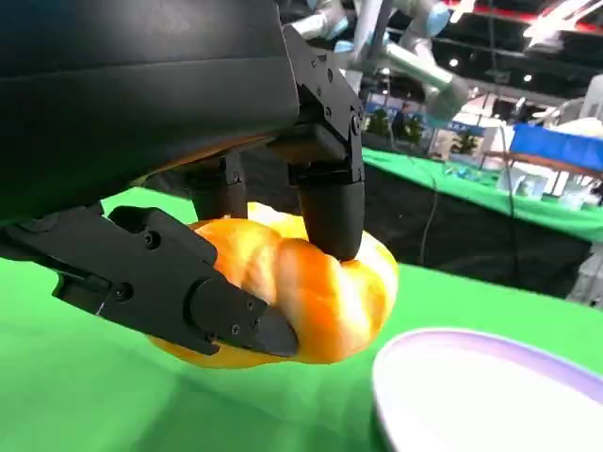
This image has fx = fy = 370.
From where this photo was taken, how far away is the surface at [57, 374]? The surface at [57, 374] has a depth from the camera of 19.5cm.
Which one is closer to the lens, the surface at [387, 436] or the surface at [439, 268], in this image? Depth-wise, of the surface at [387, 436] and the surface at [439, 268], the nearer is the surface at [387, 436].
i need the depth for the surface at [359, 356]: The surface at [359, 356] has a depth from the camera of 27.2cm.
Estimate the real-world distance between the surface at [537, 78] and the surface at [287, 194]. A straight line from the surface at [537, 78] to the surface at [287, 194] would be 586.0cm long.
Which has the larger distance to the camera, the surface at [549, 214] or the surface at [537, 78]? Depth comparison of the surface at [549, 214] and the surface at [537, 78]: the farther is the surface at [537, 78].
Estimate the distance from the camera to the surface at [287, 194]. From the lens, the surface at [287, 194] is about 96.7cm away.
